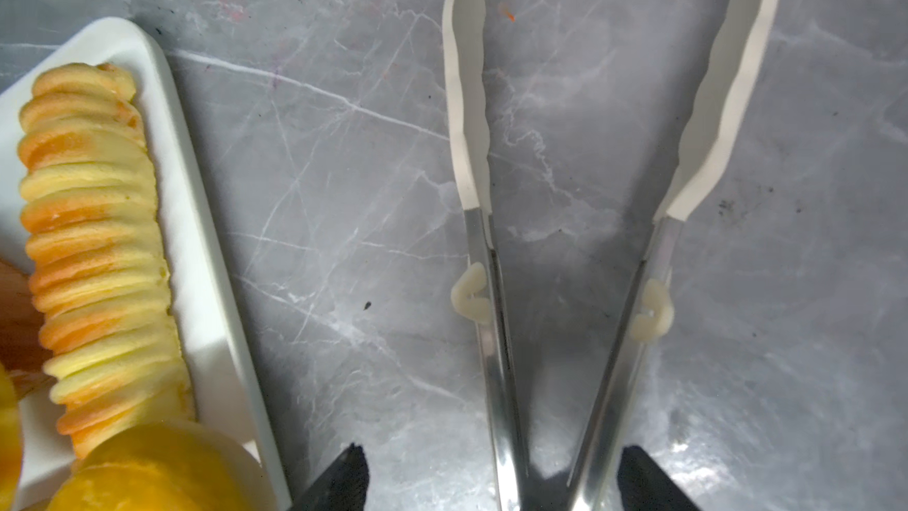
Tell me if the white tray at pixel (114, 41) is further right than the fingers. nope
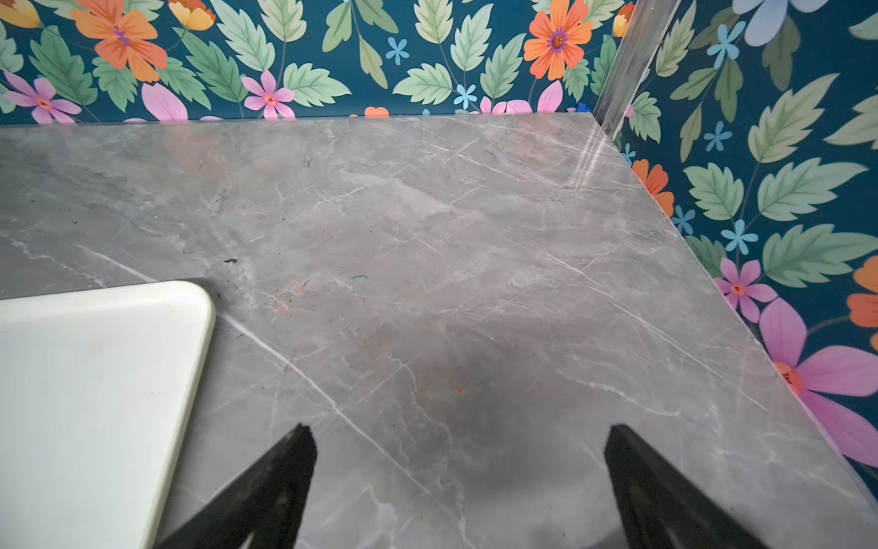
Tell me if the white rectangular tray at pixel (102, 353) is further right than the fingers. nope
